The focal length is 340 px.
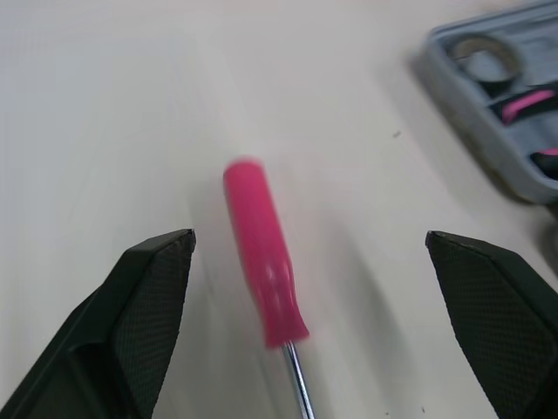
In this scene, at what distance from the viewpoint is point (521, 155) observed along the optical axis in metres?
0.165

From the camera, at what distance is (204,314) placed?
0.475 feet

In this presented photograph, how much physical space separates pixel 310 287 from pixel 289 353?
0.029 meters

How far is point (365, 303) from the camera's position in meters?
0.148

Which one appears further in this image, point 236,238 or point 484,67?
point 484,67

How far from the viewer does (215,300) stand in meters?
0.148

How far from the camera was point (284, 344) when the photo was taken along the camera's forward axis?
0.136m

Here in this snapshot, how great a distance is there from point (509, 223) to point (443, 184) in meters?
0.035

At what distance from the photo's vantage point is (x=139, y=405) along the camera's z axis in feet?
0.209

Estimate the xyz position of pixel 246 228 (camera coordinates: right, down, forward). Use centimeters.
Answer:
(-1.4, 0.8, 14.9)

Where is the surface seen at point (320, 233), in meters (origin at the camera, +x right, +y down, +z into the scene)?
(0.019, 0.012, 0.164)

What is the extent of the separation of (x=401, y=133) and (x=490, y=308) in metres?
0.137

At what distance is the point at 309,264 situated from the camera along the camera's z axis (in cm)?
15.7

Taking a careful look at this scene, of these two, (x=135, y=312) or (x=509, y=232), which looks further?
(x=509, y=232)

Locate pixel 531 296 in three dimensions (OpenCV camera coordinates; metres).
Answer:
(0.046, 0.016, 0.062)

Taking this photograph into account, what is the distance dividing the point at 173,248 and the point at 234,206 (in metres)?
0.074

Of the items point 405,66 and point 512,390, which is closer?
point 512,390

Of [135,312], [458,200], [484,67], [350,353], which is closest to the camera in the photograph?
[135,312]

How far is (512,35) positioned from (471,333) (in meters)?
0.227

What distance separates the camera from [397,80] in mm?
211

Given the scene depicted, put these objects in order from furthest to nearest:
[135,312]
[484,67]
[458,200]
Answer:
1. [484,67]
2. [458,200]
3. [135,312]

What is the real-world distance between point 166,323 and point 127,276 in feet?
0.057

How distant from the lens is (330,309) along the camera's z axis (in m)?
0.147
